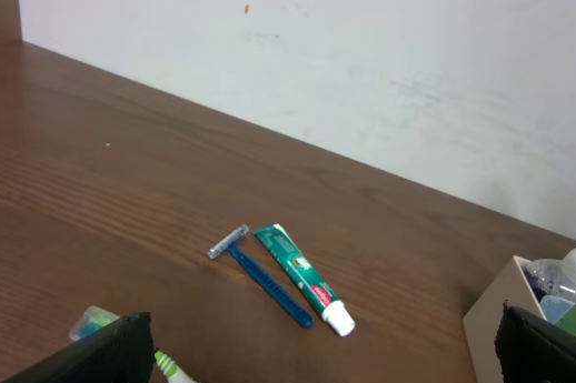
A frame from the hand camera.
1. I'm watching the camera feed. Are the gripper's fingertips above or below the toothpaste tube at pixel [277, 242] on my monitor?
Below
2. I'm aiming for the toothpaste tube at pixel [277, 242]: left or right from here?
left
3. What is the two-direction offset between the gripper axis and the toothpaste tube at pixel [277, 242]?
Left by 0.042 m / down by 0.124 m
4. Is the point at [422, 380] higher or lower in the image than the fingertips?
Lower
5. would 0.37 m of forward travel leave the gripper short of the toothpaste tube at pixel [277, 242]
No
